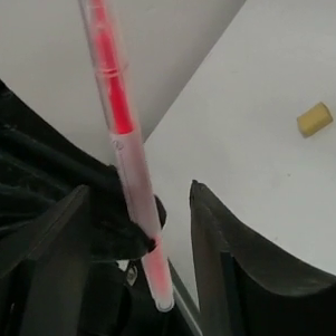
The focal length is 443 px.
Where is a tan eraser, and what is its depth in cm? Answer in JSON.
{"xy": [313, 119], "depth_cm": 45.8}
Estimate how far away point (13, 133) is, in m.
0.165
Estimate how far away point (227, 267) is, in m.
0.079
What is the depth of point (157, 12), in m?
0.691
